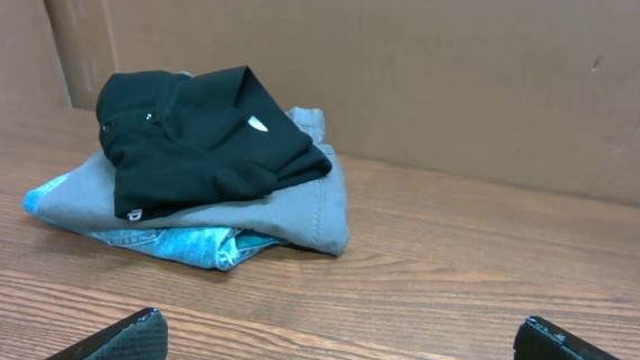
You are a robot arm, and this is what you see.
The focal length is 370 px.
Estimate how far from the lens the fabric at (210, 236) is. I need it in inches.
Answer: Approx. 12.7 inches
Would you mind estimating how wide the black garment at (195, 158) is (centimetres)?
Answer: Approx. 19.4 centimetres
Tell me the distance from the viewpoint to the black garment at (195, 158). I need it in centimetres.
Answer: Approx. 33.6 centimetres
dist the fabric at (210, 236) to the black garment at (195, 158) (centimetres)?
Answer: Approx. 7.4 centimetres
